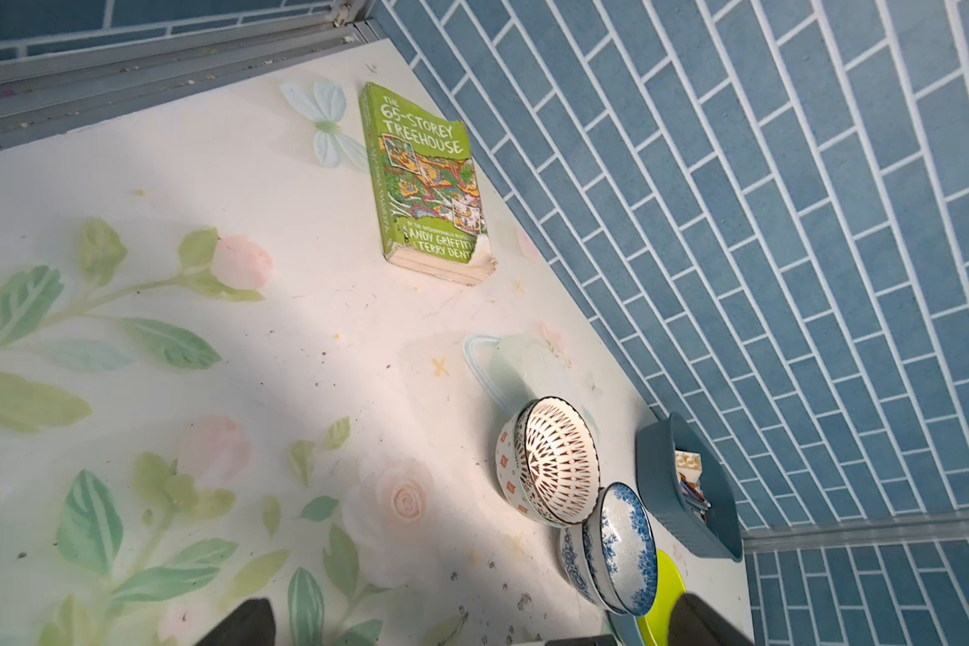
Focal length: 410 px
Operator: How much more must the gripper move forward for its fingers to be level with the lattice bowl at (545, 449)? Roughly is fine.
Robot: around 30 cm
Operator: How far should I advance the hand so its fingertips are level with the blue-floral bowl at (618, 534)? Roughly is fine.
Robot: around 28 cm
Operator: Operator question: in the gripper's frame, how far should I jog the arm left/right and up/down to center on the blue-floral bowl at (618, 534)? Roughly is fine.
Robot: right 17 cm; down 28 cm
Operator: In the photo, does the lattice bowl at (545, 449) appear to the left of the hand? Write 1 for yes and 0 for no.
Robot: 0
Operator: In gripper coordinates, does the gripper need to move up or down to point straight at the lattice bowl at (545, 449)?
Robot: down
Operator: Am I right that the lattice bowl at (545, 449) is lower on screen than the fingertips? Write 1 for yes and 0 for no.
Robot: 0
